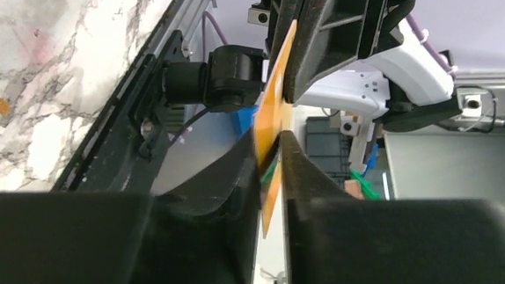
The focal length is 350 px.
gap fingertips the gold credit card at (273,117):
2.3 cm.
